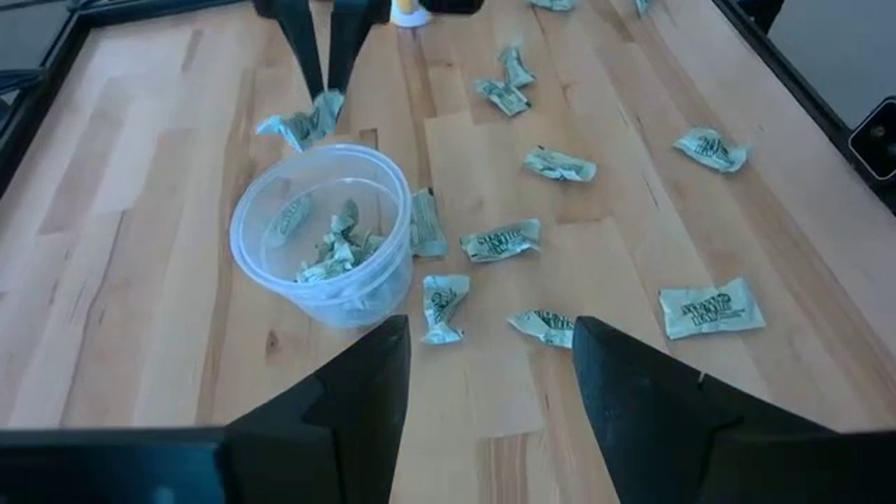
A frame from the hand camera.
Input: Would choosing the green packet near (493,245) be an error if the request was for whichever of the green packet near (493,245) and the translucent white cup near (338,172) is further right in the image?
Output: no
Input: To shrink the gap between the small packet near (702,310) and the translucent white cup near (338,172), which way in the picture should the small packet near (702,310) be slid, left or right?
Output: left
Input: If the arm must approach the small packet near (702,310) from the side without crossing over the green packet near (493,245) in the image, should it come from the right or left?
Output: right
